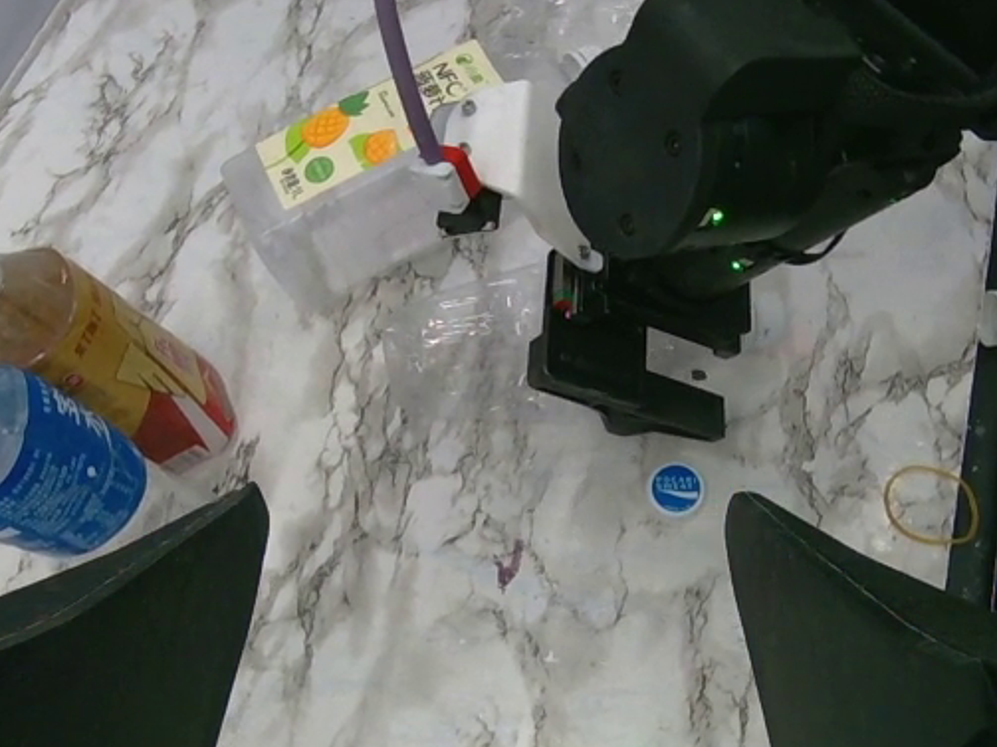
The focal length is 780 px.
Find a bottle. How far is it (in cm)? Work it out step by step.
Location: (0, 458)
Edges: (9, 542), (56, 391)
Size in the image = √((56 − 9)² + (542 − 391)²) = 158 px
Real size ≈ 6.1 cm
Depth = focal length × real size ÷ size in the image = 780 × 6.1 ÷ 158 = 30.1 cm
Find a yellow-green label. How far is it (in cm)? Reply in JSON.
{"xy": [361, 131], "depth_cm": 42.2}
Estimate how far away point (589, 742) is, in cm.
36.9
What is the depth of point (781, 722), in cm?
11.9
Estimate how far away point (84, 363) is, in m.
0.34
